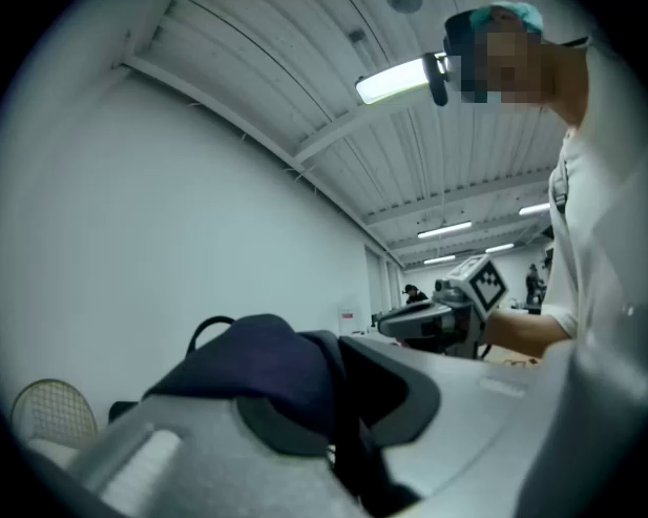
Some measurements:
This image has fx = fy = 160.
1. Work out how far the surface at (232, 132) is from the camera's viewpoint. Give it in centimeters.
135.6 centimeters
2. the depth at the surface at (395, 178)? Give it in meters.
2.330 meters
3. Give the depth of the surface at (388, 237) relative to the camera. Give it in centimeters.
455.9 centimeters
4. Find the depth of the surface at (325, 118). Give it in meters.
1.438 meters
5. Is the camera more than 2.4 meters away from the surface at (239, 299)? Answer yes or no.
no
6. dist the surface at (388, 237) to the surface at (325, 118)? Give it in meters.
3.781 meters
